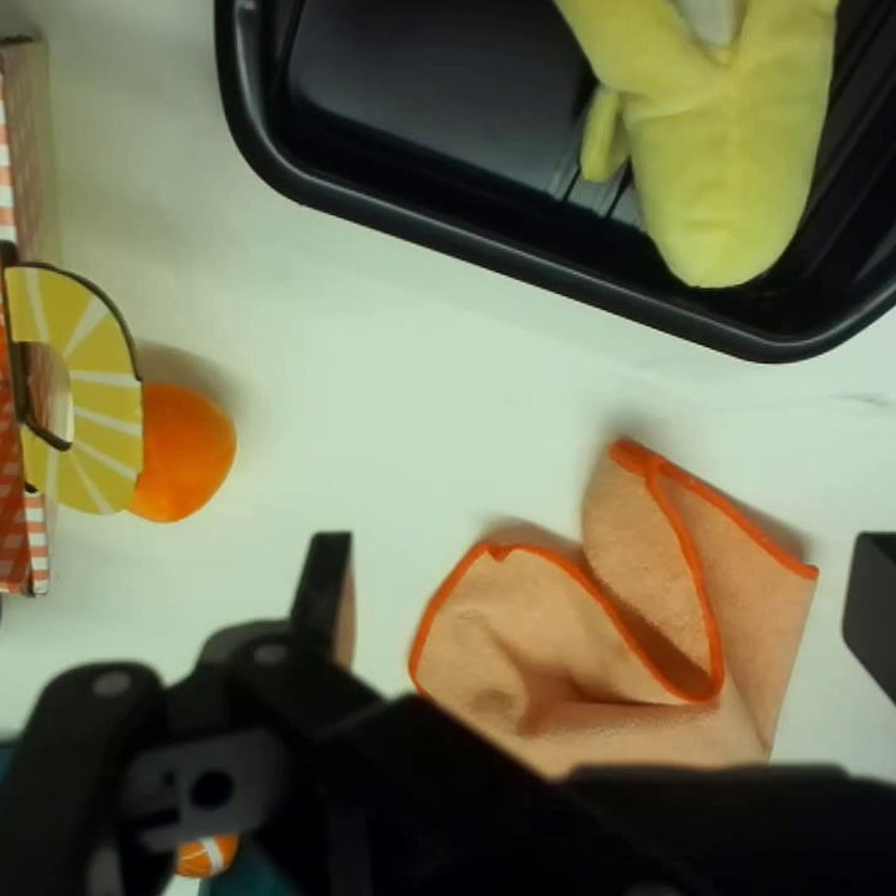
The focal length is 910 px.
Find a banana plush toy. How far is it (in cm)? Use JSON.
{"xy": [708, 107], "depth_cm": 25.4}
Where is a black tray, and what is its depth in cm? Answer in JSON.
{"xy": [405, 101], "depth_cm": 30.8}
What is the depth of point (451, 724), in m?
0.095
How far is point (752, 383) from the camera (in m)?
0.376
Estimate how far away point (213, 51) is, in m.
0.302
